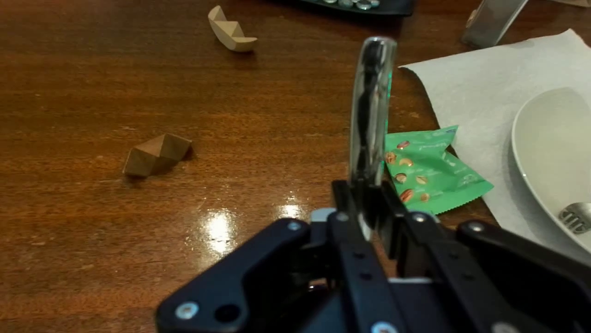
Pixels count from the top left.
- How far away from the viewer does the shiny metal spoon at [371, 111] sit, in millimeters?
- 146 millimeters.
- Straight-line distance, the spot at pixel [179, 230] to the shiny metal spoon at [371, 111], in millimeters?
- 211 millimeters.
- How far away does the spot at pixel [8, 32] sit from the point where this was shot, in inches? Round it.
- 15 inches.
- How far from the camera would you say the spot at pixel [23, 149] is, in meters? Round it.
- 0.32 meters.
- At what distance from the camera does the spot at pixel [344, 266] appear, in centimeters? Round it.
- 9 centimeters.
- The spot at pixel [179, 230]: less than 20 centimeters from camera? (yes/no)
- No.
